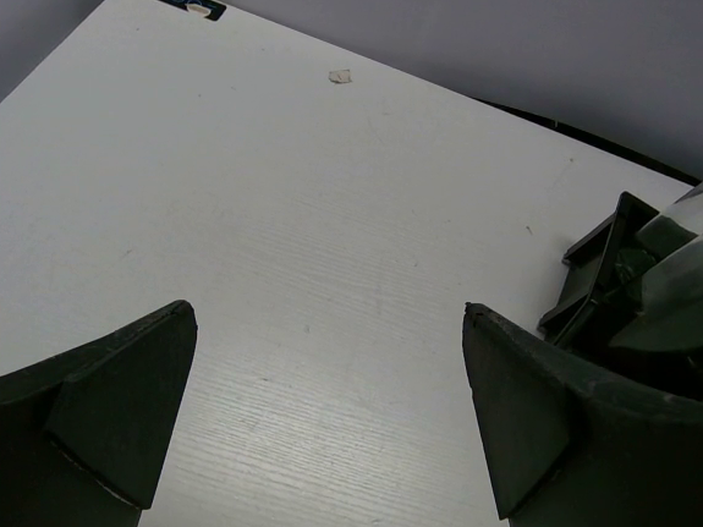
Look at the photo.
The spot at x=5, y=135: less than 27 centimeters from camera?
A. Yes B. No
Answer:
B
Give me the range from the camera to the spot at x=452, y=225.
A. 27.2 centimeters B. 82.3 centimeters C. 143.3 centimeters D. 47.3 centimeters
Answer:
D
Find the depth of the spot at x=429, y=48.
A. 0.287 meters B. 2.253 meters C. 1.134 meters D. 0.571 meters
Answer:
D
